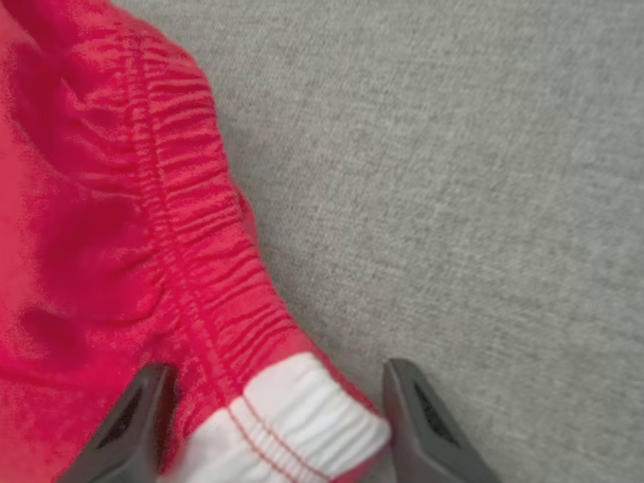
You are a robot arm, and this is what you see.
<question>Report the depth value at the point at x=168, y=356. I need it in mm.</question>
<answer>97 mm</answer>
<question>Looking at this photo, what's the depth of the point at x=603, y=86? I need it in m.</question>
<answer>0.118 m</answer>
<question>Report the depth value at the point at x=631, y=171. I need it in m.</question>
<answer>0.108 m</answer>
